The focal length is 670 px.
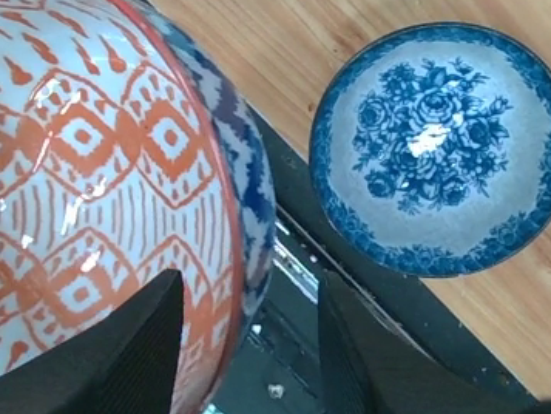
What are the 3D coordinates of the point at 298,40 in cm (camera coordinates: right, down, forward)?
(1.2, -8.8, 34.9)

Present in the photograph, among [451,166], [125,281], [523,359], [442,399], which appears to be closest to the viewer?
[442,399]

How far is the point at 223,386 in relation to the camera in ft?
1.353

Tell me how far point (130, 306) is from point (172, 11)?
266 mm

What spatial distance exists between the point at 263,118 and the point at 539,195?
0.148 metres

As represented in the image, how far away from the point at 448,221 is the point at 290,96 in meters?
0.106

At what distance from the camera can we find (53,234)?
191 mm

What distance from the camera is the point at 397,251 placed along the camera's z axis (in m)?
0.327

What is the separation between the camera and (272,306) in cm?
39.9

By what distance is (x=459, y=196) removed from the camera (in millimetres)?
346

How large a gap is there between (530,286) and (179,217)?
267 mm

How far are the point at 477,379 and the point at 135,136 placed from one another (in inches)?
12.33

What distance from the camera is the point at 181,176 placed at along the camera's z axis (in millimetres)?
169

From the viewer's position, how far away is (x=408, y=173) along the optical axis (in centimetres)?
35.1

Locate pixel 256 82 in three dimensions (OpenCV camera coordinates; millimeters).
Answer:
(-10, -67, 358)

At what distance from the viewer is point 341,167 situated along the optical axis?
335 millimetres

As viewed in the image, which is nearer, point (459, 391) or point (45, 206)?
point (459, 391)

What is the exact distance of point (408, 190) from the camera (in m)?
0.351

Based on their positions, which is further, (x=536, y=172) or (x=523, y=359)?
(x=523, y=359)

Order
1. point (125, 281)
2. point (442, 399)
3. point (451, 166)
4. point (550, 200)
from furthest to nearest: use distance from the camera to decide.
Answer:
1. point (451, 166)
2. point (550, 200)
3. point (125, 281)
4. point (442, 399)

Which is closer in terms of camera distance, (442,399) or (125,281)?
(442,399)

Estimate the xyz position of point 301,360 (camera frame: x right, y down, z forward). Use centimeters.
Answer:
(1.6, 9.3, 40.6)

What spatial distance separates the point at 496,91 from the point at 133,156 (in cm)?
21.2
